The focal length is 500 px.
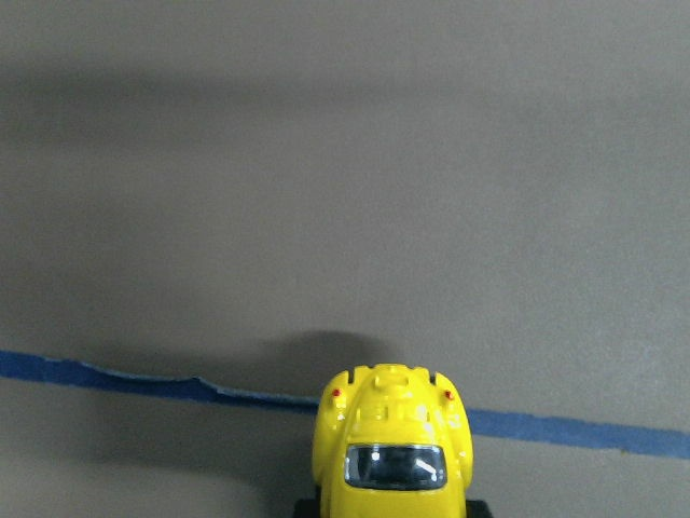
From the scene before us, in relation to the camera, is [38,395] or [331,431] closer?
[331,431]

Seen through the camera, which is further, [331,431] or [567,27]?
[567,27]

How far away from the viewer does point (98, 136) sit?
0.184 m

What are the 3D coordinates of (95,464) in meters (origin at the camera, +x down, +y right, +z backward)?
(0.077, -0.093, -0.185)

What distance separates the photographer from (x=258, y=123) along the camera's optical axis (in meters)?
0.182

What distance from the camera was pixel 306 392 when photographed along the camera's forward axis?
18.2 cm

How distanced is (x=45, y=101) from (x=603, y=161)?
204mm

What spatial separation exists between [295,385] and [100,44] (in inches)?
5.70

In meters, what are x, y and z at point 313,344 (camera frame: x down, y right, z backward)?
(0.032, -0.012, -0.181)

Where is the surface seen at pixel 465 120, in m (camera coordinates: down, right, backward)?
(-0.049, 0.043, -0.179)

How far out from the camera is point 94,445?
0.606ft

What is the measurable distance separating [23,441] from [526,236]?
0.659 ft

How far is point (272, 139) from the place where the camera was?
0.596ft

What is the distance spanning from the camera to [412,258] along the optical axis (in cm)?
18.0

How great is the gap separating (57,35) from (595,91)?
197 mm

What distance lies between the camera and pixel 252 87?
18.2 centimetres

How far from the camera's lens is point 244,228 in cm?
18.2

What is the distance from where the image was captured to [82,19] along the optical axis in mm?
184

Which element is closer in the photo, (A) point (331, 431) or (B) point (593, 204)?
(A) point (331, 431)

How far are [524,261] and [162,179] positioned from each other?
0.135 meters

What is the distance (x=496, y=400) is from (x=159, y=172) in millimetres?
148
